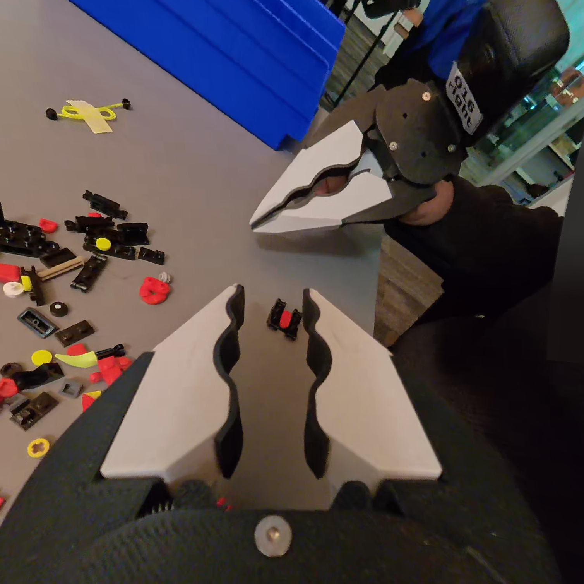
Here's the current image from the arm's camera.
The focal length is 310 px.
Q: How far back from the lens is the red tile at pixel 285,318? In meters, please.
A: It's about 0.239 m away.
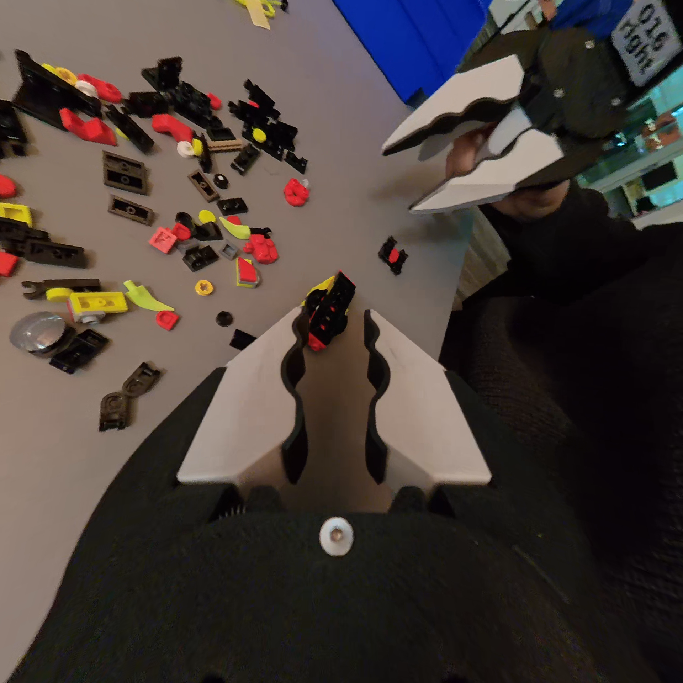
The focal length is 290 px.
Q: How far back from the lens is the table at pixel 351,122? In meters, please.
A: It's about 0.270 m away.
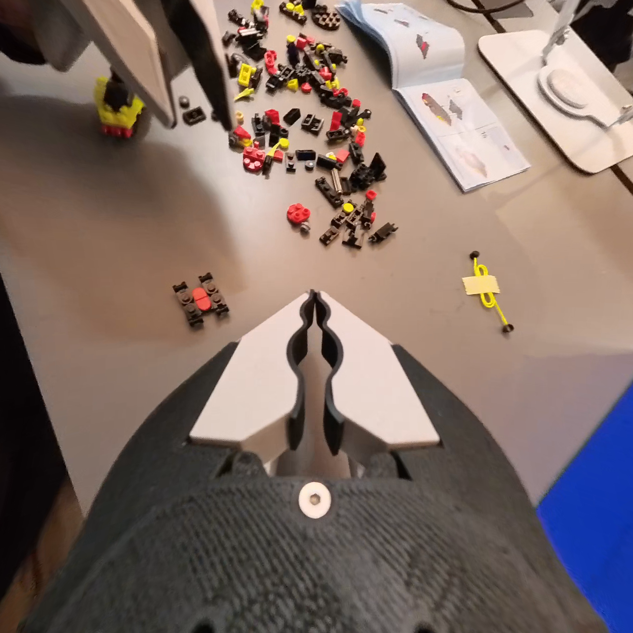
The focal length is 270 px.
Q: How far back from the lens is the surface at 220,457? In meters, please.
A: It's about 0.060 m away.
